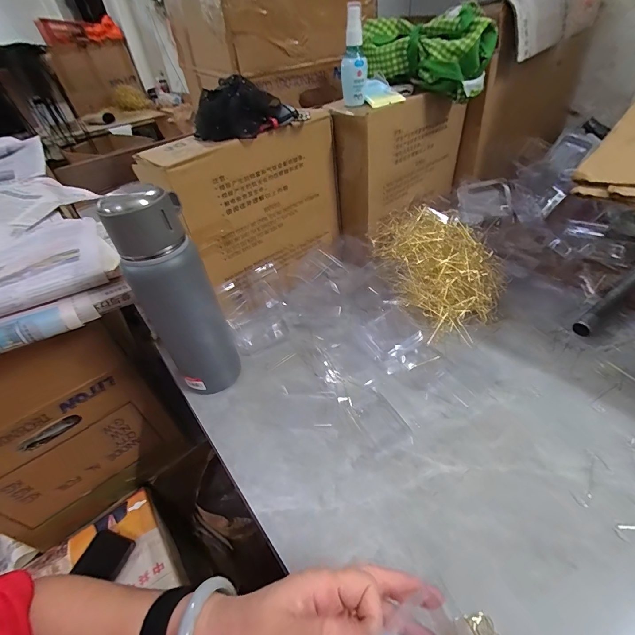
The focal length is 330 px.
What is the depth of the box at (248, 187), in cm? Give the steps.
Edges: (139, 180), (330, 118)
Actual span ~ 33.4 cm
Span in pixels = sqrt((330 - 139)**2 + (180 - 118)**2) = 201 px
Distance = focal length * actual span / span in pixels = 330 * 33.4 / 201 = 54.8 cm
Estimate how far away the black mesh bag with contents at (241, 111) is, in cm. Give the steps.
Edges: (194, 124), (301, 115)
Actual span ~ 14.6 cm
Span in pixels = sqrt((301 - 194)**2 + (124 - 115)**2) = 107 px
Distance = focal length * actual span / span in pixels = 330 * 14.6 / 107 = 45.0 cm
